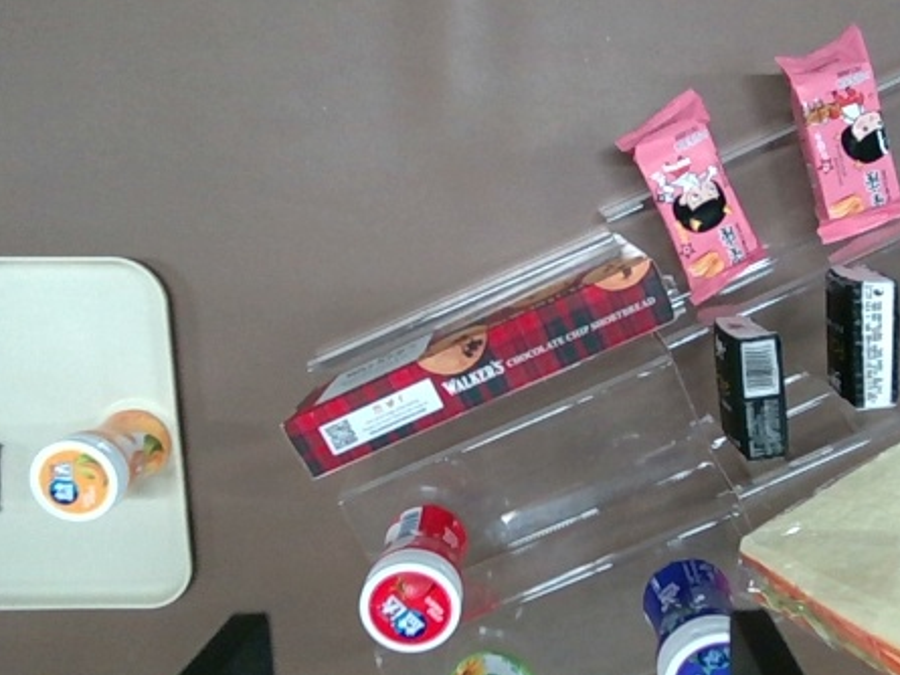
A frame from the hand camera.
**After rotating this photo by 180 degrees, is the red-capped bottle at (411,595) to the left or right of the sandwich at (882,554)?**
right

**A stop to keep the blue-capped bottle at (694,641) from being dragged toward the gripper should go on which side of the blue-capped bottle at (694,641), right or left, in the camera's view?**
left

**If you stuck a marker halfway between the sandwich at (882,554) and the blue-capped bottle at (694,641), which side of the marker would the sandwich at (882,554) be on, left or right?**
right

